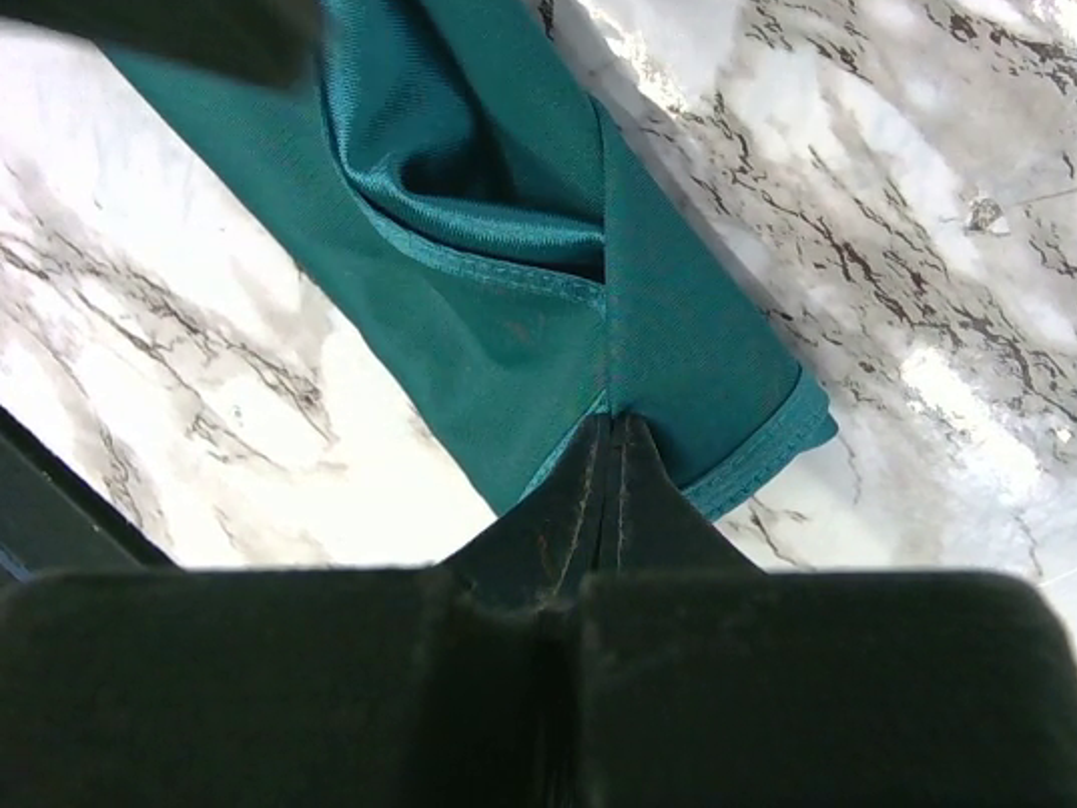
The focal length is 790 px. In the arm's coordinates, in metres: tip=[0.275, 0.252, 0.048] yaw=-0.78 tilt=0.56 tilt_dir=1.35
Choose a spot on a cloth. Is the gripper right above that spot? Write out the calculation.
Cloth: at (444, 177)
Where the gripper would land: (666, 362)
Error right in the picture ≈ -0.040 m
Error up in the picture ≈ 0.043 m
Picture right, in the arm's axes = (cos(yaw), sin(yaw)) = (cos(-0.78), sin(-0.78)) = (0.711, -0.703)
Picture up, in the arm's axes = (-sin(yaw), cos(yaw)) = (0.703, 0.711)
Move = error right × picture right + error up × picture up = -0.040 × (0.711, -0.703) + 0.043 × (0.703, 0.711) = (0.002, 0.059) m
New position = tip + move = (0.275, 0.252) + (0.002, 0.059) = (0.277, 0.311) m
Length of the move = √(0.002² + 0.059²) = 0.059 m
Lined up (within 0.02 m)? 0.059 ≥ 0.02, so no
